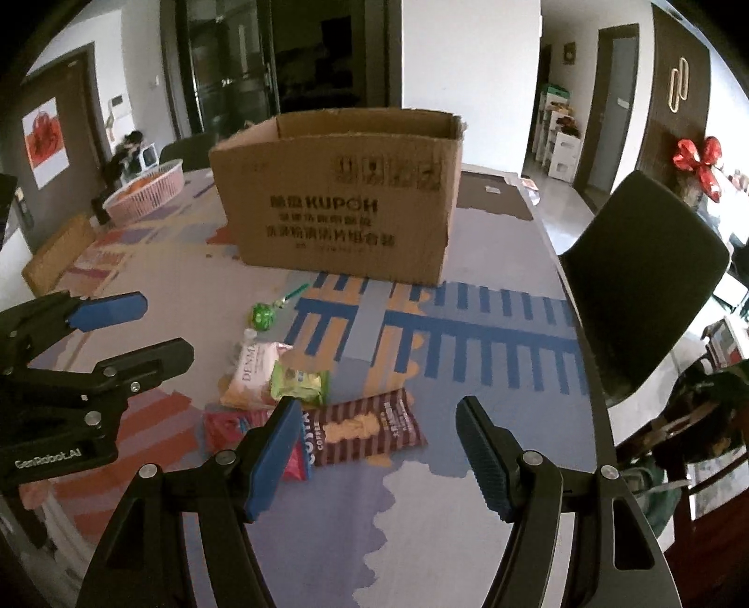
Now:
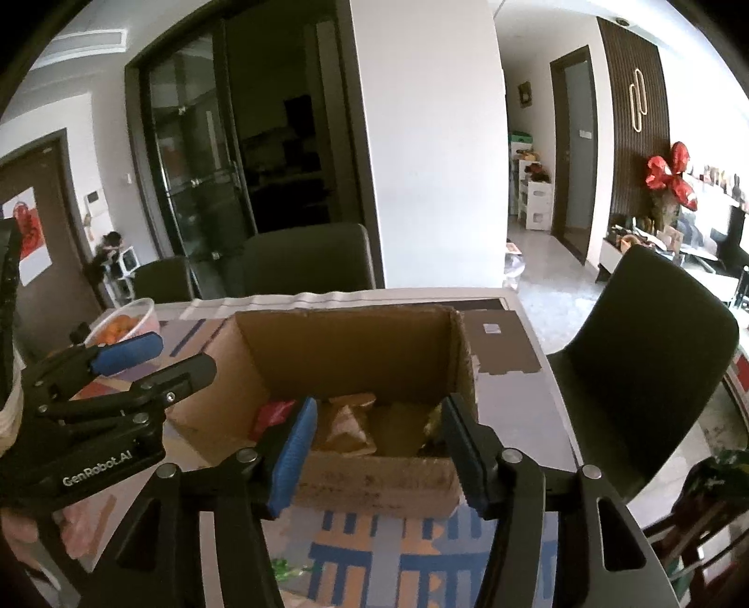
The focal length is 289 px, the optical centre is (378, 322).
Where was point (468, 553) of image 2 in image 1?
[453, 320]
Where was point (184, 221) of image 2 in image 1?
[209, 122]
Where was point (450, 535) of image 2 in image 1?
[436, 302]
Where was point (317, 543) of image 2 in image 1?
[305, 298]
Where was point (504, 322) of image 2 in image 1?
[504, 189]
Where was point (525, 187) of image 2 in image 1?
[554, 137]
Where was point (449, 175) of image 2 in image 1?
[476, 95]
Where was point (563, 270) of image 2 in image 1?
[578, 217]
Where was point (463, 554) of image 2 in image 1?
[448, 320]
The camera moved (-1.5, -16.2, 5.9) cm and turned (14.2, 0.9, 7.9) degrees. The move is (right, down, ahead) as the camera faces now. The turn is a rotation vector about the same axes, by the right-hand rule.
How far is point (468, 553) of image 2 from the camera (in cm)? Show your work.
Same point in image 1: (453, 320)
Lens distortion: too large to triangulate
Depth by eye ≈ 19.4 cm
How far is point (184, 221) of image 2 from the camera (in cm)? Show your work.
Same point in image 1: (209, 122)
Lens distortion: too large to triangulate
Depth by eye ≈ 153.4 cm
